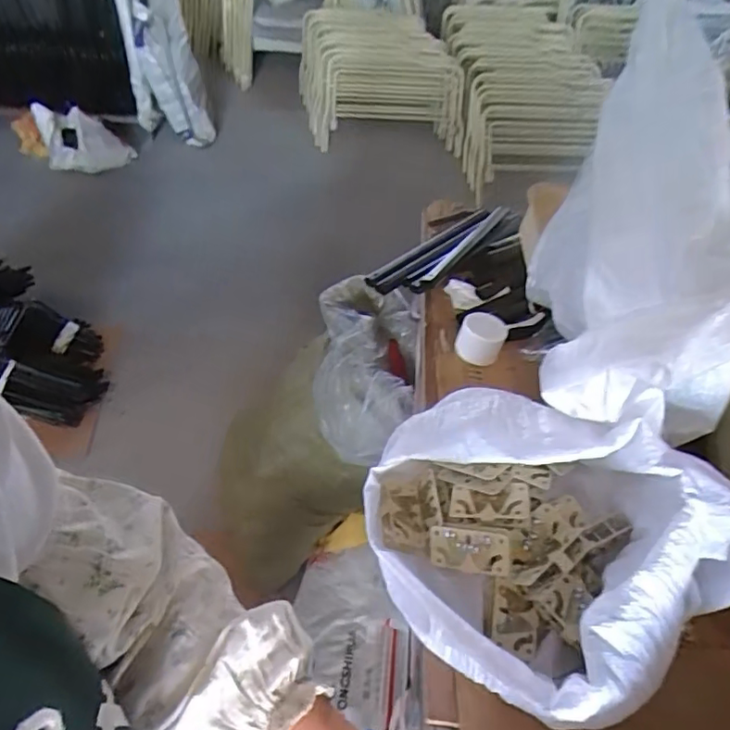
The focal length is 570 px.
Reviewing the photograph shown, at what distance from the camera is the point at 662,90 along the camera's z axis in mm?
597

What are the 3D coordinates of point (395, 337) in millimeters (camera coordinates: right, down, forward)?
(69, -62, 1309)

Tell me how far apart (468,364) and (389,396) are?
0.325 metres

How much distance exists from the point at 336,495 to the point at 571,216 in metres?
0.800

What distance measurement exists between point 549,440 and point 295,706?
0.349 metres

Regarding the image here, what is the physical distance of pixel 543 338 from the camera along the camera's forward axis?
0.852 m

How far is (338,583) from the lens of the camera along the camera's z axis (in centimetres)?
146.3

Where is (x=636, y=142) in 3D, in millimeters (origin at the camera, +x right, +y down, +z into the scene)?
(300, -246, 635)

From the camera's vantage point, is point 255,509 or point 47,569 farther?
point 255,509

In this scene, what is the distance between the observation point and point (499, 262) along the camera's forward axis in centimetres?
102.0

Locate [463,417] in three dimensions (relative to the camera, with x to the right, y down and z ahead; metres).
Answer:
(0.107, 0.057, 0.622)

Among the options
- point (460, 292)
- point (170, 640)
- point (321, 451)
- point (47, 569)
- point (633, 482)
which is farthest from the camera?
point (321, 451)

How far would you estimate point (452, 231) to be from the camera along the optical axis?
1072mm

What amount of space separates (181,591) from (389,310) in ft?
3.482

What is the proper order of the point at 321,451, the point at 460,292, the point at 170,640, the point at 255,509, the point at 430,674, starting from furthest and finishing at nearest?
1. the point at 255,509
2. the point at 321,451
3. the point at 460,292
4. the point at 430,674
5. the point at 170,640

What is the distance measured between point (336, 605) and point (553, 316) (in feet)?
3.206

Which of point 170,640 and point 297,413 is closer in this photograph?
point 170,640

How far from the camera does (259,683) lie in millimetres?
338

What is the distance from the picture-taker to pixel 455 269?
1.024 meters

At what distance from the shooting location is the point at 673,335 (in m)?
0.464

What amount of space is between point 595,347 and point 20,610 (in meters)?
0.462

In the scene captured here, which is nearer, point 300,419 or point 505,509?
point 505,509

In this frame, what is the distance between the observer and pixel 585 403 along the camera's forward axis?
0.563m
